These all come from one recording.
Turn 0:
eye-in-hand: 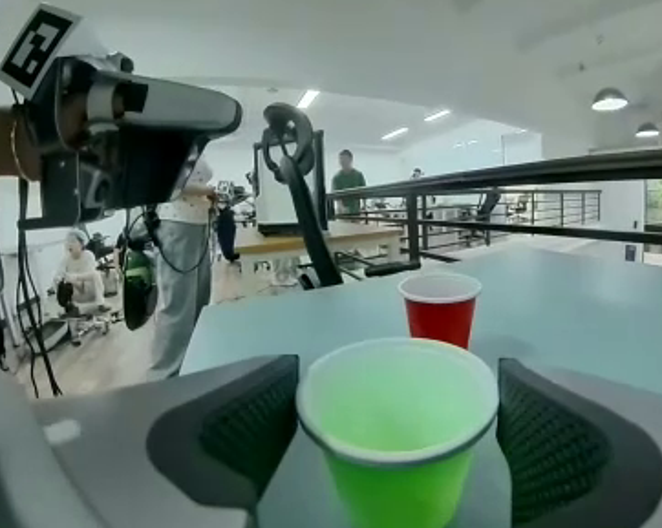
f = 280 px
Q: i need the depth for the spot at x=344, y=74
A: It's 2.64 m away.
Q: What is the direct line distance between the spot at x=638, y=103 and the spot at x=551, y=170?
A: Around 6.53 m.
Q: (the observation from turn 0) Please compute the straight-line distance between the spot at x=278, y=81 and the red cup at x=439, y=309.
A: ~3.04 m
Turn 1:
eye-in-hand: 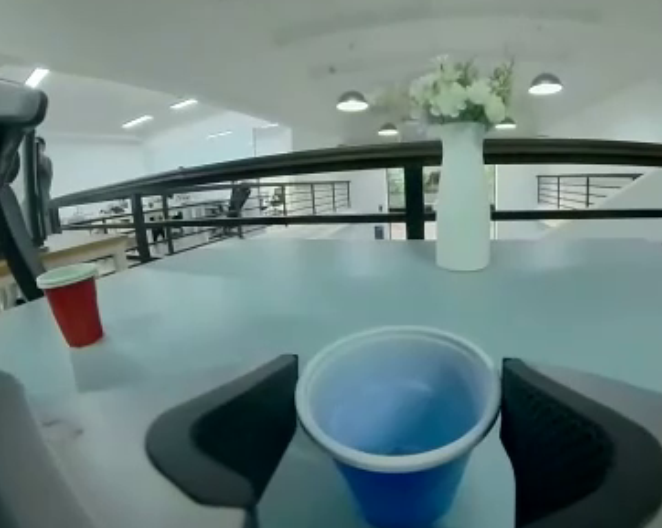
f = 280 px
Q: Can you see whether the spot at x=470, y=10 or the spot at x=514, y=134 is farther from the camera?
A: The spot at x=514, y=134, it's more distant.
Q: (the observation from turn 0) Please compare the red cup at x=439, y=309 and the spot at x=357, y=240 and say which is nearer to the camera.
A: The red cup at x=439, y=309, I think.
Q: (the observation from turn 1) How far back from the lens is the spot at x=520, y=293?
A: It's 0.32 m away.
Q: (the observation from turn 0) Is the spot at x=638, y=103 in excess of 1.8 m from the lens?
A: yep
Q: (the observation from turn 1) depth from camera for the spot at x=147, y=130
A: Depth: 5.43 m.
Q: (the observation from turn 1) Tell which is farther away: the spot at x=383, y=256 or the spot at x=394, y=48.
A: The spot at x=394, y=48 is further away.
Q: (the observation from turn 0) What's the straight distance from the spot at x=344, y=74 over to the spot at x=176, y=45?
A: approx 1.76 m
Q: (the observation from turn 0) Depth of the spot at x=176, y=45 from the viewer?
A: Depth: 2.11 m.
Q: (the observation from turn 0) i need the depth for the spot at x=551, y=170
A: About 0.65 m.
